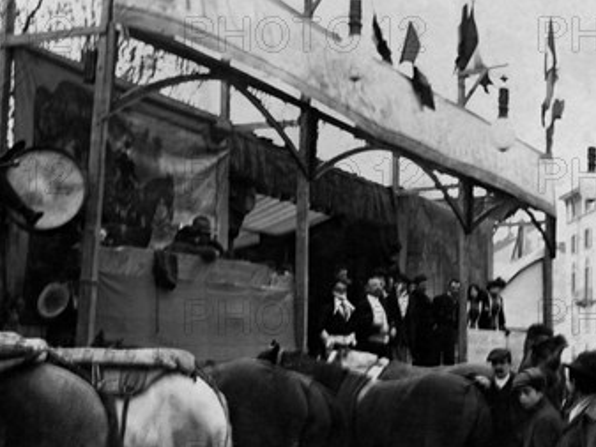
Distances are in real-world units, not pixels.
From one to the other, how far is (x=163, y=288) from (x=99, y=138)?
79.9 inches

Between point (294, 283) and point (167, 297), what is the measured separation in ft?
7.62

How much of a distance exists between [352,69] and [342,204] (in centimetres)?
650

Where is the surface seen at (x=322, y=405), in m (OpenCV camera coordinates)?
(0.19, 1.37, 8.96)

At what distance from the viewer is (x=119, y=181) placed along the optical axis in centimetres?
1442

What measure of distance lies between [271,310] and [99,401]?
640 cm

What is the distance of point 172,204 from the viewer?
15307 millimetres

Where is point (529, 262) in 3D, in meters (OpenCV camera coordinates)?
(4.91, 0.82, 25.09)

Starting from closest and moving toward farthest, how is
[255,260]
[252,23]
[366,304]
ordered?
[252,23], [366,304], [255,260]

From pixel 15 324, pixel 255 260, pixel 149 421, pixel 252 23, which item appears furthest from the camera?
pixel 255 260

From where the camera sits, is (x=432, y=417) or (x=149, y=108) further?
(x=149, y=108)

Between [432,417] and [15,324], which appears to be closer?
[15,324]

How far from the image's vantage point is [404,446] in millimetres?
11637

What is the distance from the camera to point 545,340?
10449mm

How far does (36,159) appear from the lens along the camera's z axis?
31.9 feet

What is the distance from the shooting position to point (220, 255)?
44.0ft

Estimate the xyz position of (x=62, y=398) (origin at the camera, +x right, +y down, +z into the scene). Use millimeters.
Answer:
(-1252, 933, 6405)

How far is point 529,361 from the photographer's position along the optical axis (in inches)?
442

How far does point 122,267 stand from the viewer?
1129 centimetres

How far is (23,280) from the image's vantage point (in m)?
11.0

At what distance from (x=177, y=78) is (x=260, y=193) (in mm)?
7084

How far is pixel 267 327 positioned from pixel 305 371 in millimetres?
2014

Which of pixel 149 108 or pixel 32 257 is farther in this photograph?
pixel 149 108
